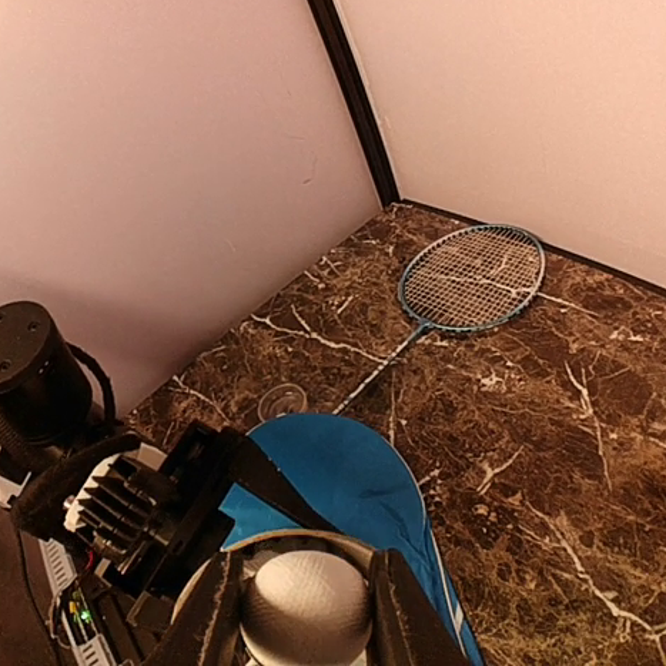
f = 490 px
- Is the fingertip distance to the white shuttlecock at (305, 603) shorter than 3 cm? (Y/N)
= Y
